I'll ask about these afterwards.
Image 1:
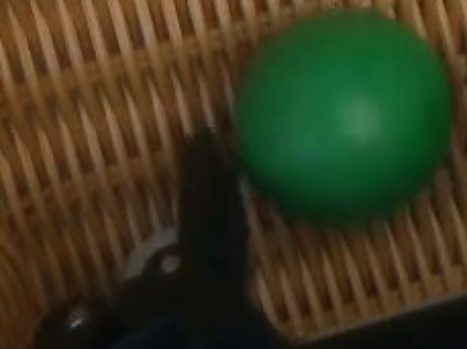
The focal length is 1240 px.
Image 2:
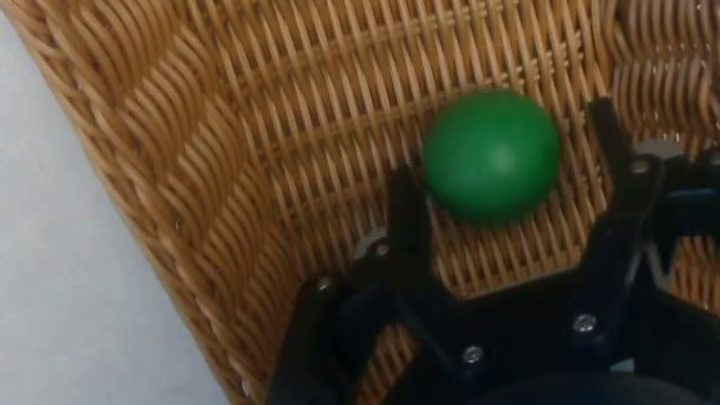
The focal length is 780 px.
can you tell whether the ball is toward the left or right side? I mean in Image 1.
right

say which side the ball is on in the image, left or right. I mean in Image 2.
right

